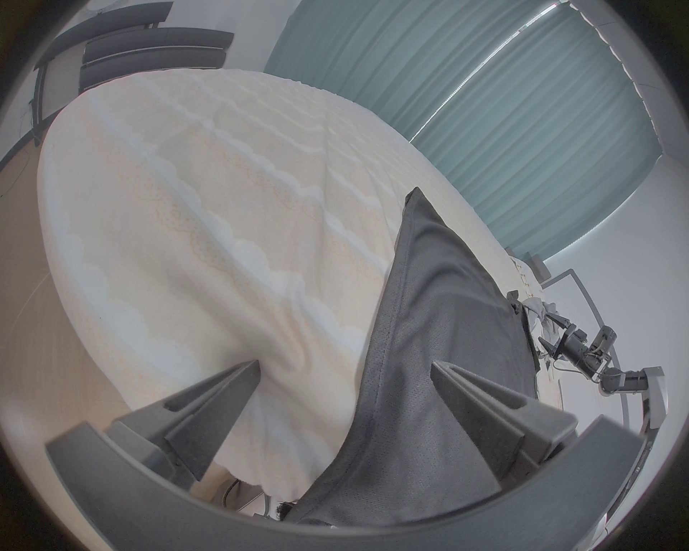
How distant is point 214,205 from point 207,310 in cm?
6.6

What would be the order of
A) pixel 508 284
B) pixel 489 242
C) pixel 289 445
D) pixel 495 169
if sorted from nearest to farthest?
pixel 289 445, pixel 508 284, pixel 489 242, pixel 495 169

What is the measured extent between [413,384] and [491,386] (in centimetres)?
6.3

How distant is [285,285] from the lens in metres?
0.100

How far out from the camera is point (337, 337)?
0.343ft

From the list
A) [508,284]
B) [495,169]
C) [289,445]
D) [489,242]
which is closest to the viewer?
[289,445]

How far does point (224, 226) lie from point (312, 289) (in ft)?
0.208

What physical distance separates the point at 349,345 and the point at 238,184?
13.1 cm

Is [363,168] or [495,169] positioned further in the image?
[495,169]

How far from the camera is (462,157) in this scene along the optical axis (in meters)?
1.160

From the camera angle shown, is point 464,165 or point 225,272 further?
point 464,165

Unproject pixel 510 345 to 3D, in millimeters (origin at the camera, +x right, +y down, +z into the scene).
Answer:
(298, 123, 252)

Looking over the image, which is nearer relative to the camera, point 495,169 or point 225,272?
point 225,272

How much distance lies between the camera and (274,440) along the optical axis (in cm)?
6.4

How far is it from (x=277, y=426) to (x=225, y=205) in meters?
0.124

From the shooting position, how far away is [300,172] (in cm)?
15.6

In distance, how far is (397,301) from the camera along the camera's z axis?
141mm

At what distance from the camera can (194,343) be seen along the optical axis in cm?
6.5

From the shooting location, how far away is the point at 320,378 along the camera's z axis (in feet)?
0.288

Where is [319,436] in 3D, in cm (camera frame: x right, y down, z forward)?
(-1.2, 7.8, 7.3)

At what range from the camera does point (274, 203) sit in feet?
0.404

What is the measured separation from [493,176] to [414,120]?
2.522 ft

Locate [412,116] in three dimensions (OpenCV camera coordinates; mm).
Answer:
(536, -1244, 1127)
